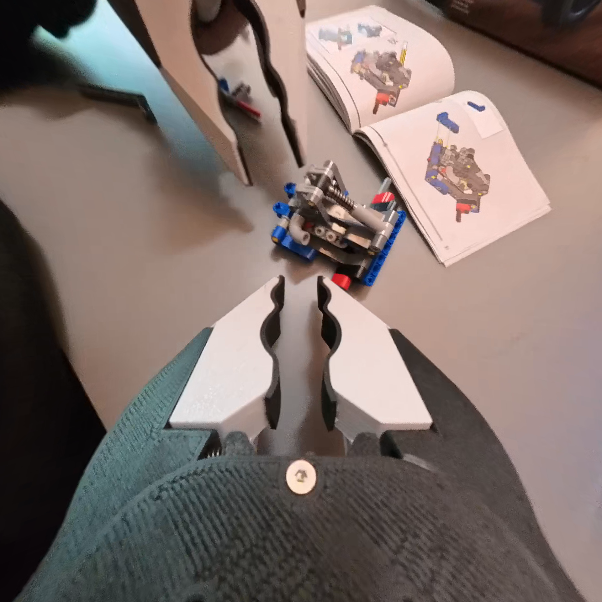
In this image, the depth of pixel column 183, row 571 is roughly 1.5 inches.
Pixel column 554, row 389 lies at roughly 6.3 inches from the camera.
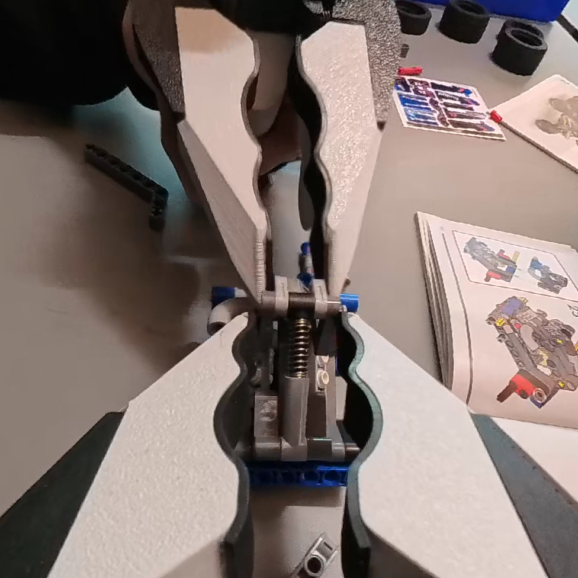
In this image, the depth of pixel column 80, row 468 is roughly 3.0 inches.
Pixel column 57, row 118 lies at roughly 11.4 inches from the camera.
